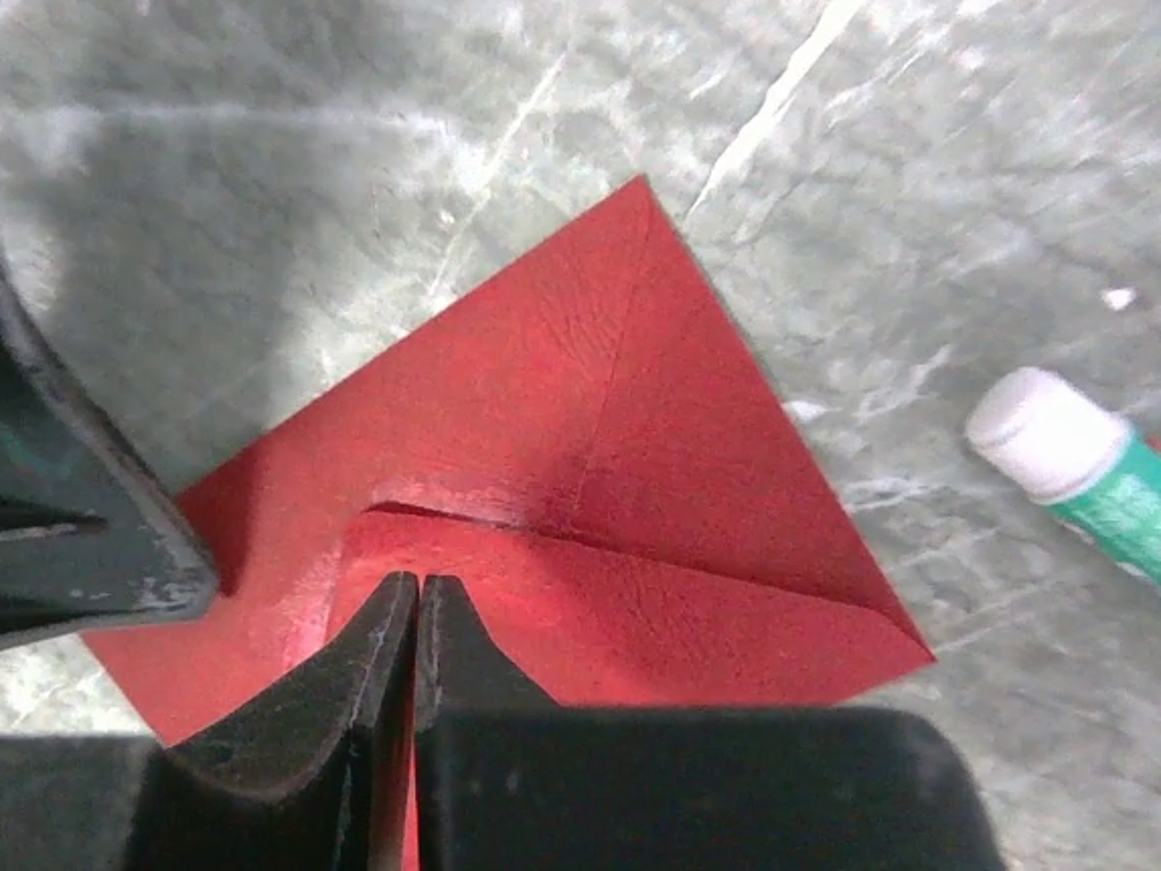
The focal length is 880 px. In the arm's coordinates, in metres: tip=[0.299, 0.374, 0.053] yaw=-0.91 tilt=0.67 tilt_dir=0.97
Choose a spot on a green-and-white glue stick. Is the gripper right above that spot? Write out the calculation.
Green-and-white glue stick: pixel (1145, 507)
Going straight down, the gripper lands at: (473, 526)
Gap right in the image ≈ 0.116 m
Gap up in the image ≈ 0.015 m
Image right, in the arm's axes = (cos(yaw), sin(yaw)) = (cos(-0.91), sin(-0.91)) = (0.614, -0.790)
Image up, in the arm's axes = (-sin(yaw), cos(yaw)) = (0.790, 0.614)
Move = gap right × image right + gap up × image up = 0.116 × (0.614, -0.790) + 0.015 × (0.790, 0.614) = (0.083, -0.082) m
Target = tip + move = (0.299, 0.374) + (0.083, -0.082) = (0.382, 0.292) m
Length of the move = √(0.083² + (-0.082)²) = 0.117 m
Lined up (within 0.02 m)? 0.117 ≥ 0.02, so no
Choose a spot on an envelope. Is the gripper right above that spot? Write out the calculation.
Envelope: pixel (556, 454)
Going straight down, the gripper lands at: (473, 526)
Gap right in the image ≈ 0.017 m
Gap up in the image ≈ 0.016 m
Image right, in the arm's axes = (cos(yaw), sin(yaw)) = (cos(-0.91), sin(-0.91)) = (0.614, -0.790)
Image up, in the arm's axes = (-sin(yaw), cos(yaw)) = (0.790, 0.614)
Move = gap right × image right + gap up × image up = 0.017 × (0.614, -0.790) + 0.016 × (0.790, 0.614) = (0.023, -0.004) m
Target = tip + move = (0.299, 0.374) + (0.023, -0.004) = (0.322, 0.370) m
Length of the move = √(0.023² + (-0.004)²) = 0.023 m
Lined up (within 0.02 m)? 0.023 ≥ 0.02, so no
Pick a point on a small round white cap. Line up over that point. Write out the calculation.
Small round white cap: pixel (1038, 430)
Going straight down, the gripper lands at: (473, 526)
Gap right in the image ≈ 0.099 m
Gap up in the image ≈ 0.027 m
Image right, in the arm's axes = (cos(yaw), sin(yaw)) = (cos(-0.91), sin(-0.91)) = (0.614, -0.790)
Image up, in the arm's axes = (-sin(yaw), cos(yaw)) = (0.790, 0.614)
Move = gap right × image right + gap up × image up = 0.099 × (0.614, -0.790) + 0.027 × (0.790, 0.614) = (0.082, -0.062) m
Target = tip + move = (0.299, 0.374) + (0.082, -0.062) = (0.381, 0.312) m
Length of the move = √(0.082² + (-0.062)²) = 0.103 m
Lined up already (within 0.02 m)? 0.103 ≥ 0.02, so no
